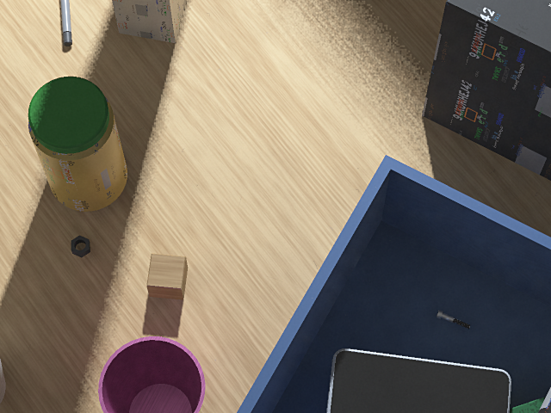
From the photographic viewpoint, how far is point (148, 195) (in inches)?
51.36

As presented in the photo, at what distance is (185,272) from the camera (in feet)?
4.135

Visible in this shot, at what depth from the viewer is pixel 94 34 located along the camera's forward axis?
1366 millimetres

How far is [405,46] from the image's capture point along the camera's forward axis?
1.360 meters

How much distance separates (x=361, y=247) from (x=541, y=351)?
18.0 cm

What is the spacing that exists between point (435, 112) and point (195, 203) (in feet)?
0.765

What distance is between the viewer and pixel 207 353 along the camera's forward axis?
1250 mm

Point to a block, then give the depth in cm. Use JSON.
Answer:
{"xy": [167, 276], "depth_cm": 124.4}

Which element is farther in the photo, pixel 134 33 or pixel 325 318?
pixel 134 33

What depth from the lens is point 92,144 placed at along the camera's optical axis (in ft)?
3.872

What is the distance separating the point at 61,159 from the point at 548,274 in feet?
1.366

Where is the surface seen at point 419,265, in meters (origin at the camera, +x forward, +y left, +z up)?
(1.276, -0.128, -0.052)

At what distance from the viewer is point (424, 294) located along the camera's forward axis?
126.6cm

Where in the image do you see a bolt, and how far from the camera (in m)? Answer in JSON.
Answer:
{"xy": [451, 319], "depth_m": 1.251}

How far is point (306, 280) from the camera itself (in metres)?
1.274

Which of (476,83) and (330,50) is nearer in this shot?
(476,83)

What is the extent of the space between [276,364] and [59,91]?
0.290 m

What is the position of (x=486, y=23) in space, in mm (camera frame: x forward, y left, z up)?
(1134, -167, 144)
